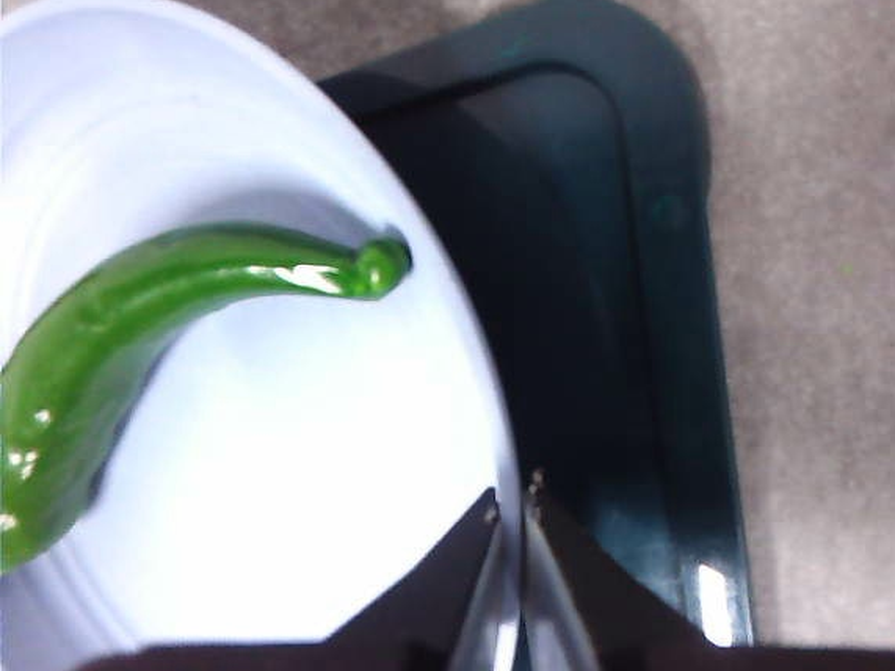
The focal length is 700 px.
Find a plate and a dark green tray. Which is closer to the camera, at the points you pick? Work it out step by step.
Plate: pixel (311, 438), depth ≈ 16.9 cm
Dark green tray: pixel (541, 129), depth ≈ 13.5 cm
Depths: 13.5 < 16.9
Closer: dark green tray
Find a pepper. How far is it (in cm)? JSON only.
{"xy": [74, 375], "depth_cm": 16.4}
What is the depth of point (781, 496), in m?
0.130
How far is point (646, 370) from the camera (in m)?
0.134
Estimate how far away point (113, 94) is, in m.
0.156
